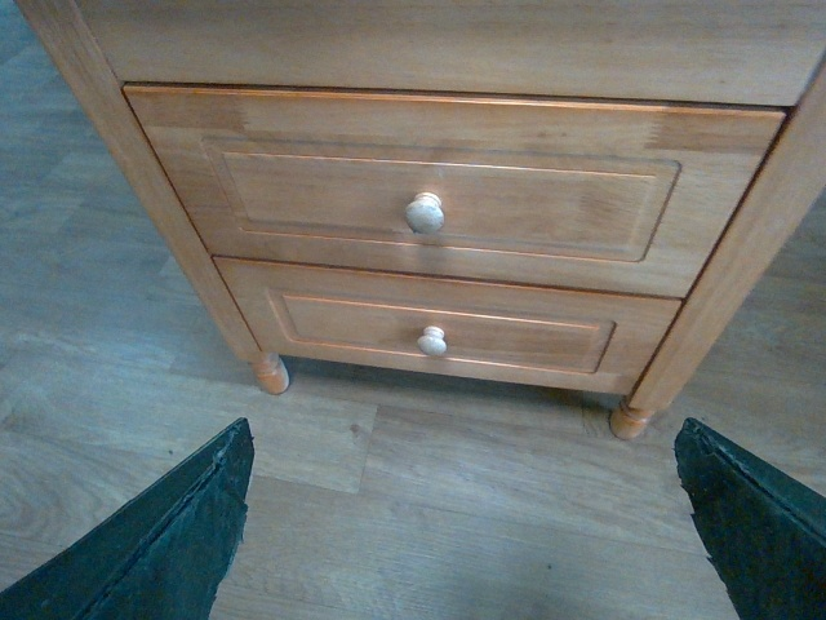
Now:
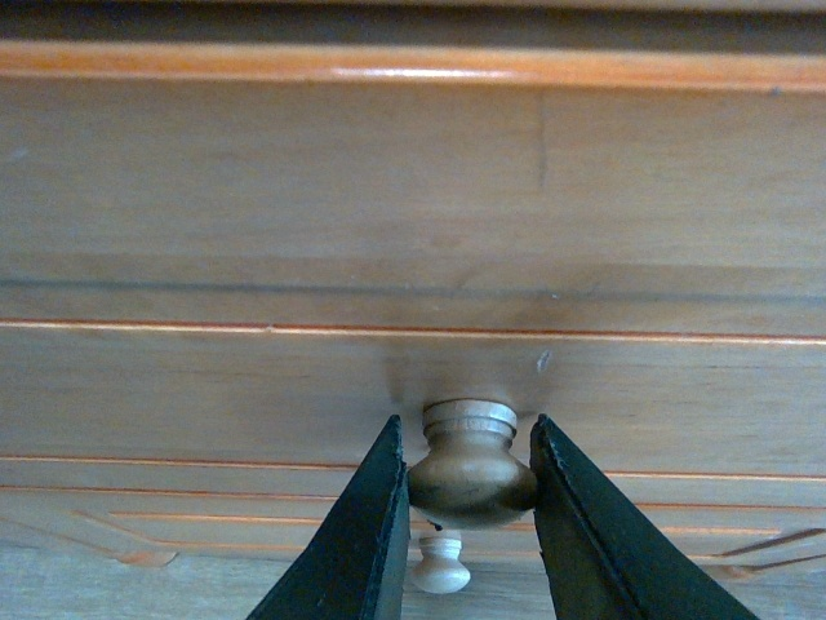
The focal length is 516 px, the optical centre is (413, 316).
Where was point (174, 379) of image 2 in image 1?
[345, 175]
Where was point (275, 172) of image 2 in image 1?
[379, 114]
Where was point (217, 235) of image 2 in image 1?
[366, 128]
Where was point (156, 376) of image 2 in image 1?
[341, 173]
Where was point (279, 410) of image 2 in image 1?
[370, 192]
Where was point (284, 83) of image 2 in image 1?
[382, 98]
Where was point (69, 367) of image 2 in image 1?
[320, 169]
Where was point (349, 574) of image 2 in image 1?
on the gripper
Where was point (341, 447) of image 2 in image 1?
[387, 217]
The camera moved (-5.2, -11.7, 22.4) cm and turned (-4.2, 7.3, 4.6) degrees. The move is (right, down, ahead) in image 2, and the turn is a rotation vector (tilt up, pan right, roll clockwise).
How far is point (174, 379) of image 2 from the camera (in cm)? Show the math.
In image 1: (345, 175)
Lens distortion: small
Corrected for the turn = (345, 175) rotated by (4.2, -7.3, -4.6) degrees = (261, 138)
Parallax in y = 138 - 379 = -241 px
Pixels from centre = 138 - 316 = -178 px
Depth = (focal length × move down - pixels from centre × move ahead) / parallax = (516 × (-11.7) - (-178) × 22.4) / (-241) = (-6037.2 - (-3987.2)) / (-241) = -2050 / (-241) = 8.5 cm
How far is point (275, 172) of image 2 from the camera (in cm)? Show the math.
In image 1: (379, 114)
Lens distortion: small
Corrected for the turn = (379, 114) rotated by (4.2, -7.3, -4.6) degrees = (291, 71)
Parallax in y = 71 - 172 = -101 px
Pixels from centre = 71 - 316 = -245 px
Depth = (focal length × move down - pixels from centre × move ahead) / parallax = (516 × (-11.7) - (-245) × 22.4) / (-101) = (-6037.2 - (-5488)) / (-101) = -549.2 / (-101) = 5.4 cm
